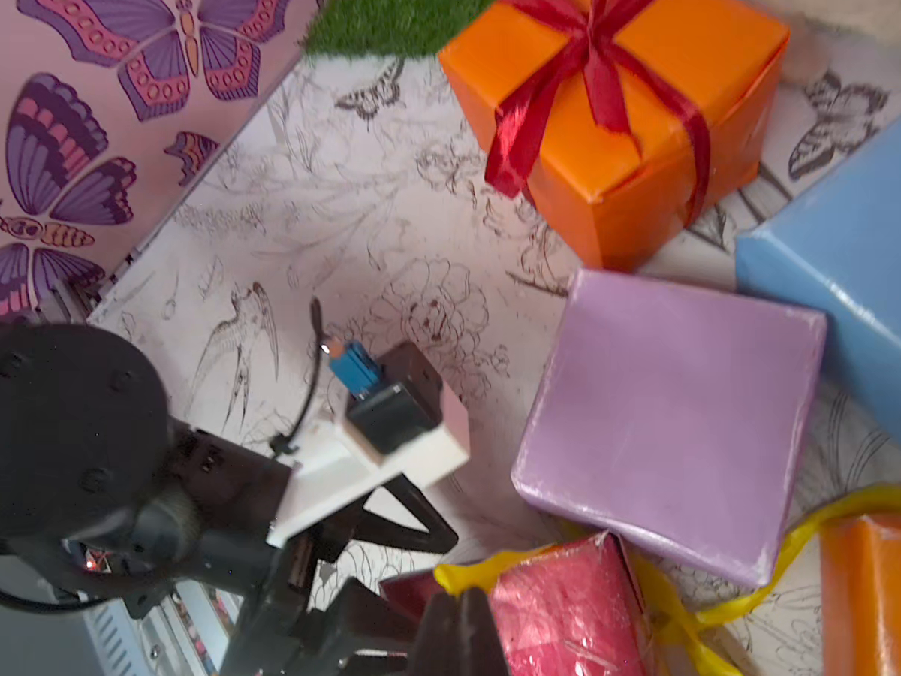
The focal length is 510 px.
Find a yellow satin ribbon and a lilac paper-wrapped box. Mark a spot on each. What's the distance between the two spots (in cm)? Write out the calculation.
Yellow satin ribbon: pixel (679, 628), depth ≈ 28.6 cm
Lilac paper-wrapped box: pixel (659, 449), depth ≈ 26.1 cm
Gap in the image plane ≈ 10.2 cm
Depth gap = 28.6 - 26.1 = 2.5 cm
Straight-line distance = sqrt(gap in the image plane^2 + depth gap^2) = sqrt(10.2^2 + 2.5^2) = 10.5 cm
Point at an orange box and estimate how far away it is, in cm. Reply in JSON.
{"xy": [610, 196], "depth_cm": 28.8}
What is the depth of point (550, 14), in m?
0.333
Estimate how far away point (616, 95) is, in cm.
29.4
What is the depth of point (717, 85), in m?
0.282
